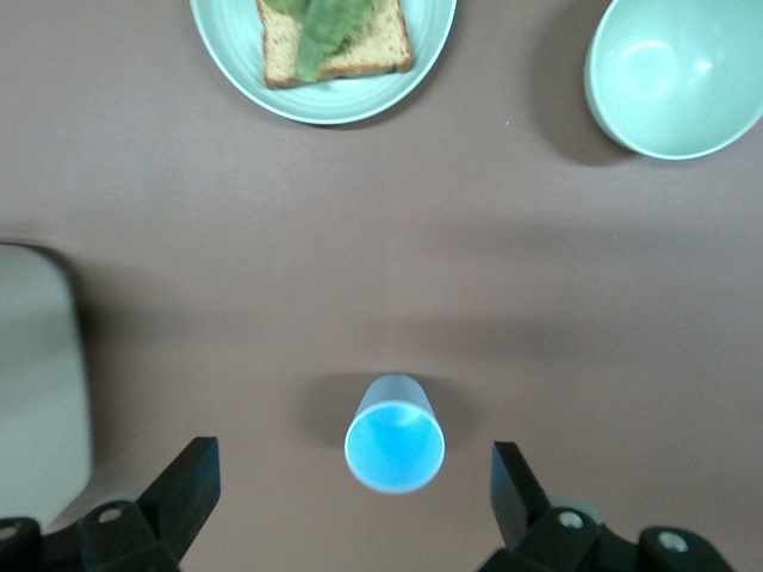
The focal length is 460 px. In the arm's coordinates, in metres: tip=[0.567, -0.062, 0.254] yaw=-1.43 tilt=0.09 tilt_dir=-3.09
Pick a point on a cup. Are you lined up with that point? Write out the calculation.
Cup: pixel (394, 441)
Going straight down, the gripper lands at: (376, 309)
Error right in the image: about 0.014 m
Error up in the image: about -0.117 m
Image right, in the arm's axes = (cos(yaw), sin(yaw)) = (cos(-1.43), sin(-1.43)) = (0.140, -0.990)
Image up, in the arm's axes = (-sin(yaw), cos(yaw)) = (0.990, 0.140)
Move = error right * image right + error up * image up = 0.014 * (0.140, -0.990) + (-0.117) * (0.990, 0.140) = (-0.114, -0.030) m
New position = tip + move = (0.567, -0.062) + (-0.114, -0.030) = (0.453, -0.092) m
Length of the move = sqrt((-0.114)^2 + (-0.030)^2) = 0.118 m
Lined up (within 0.02 m)? 0.118 >= 0.02, so no
